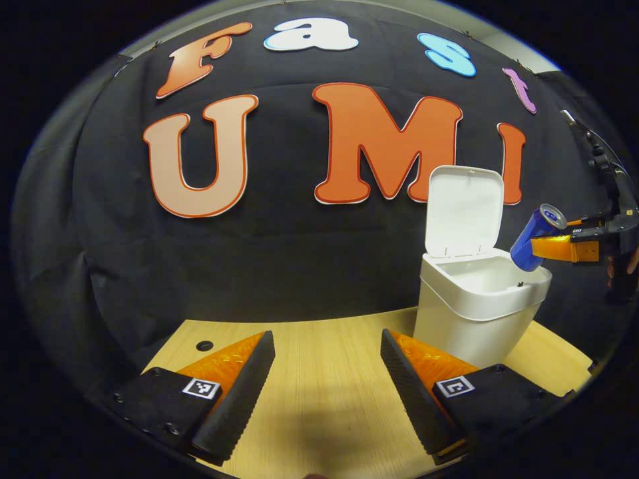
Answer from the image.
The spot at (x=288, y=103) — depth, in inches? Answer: 13.4 in
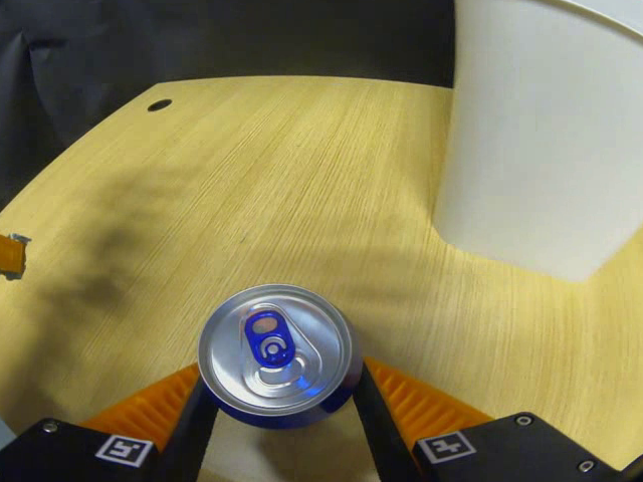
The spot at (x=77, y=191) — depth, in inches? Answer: 15.3 in
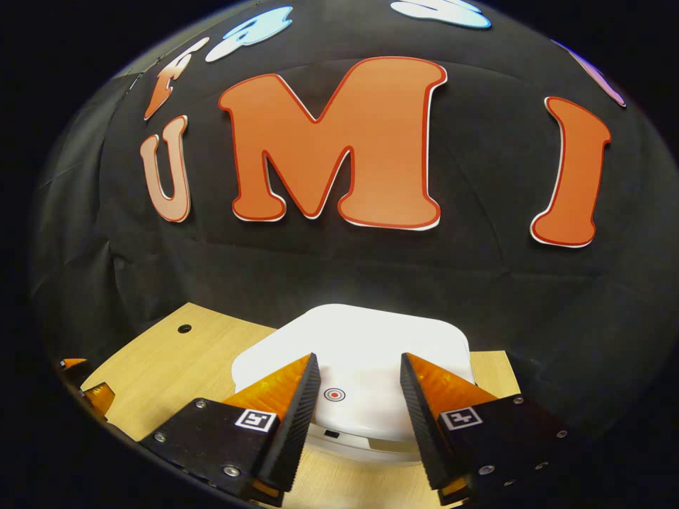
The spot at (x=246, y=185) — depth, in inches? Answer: 14.0 in
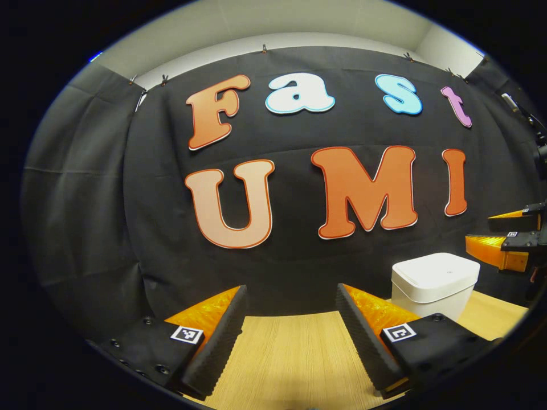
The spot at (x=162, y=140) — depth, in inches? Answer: 21.8 in
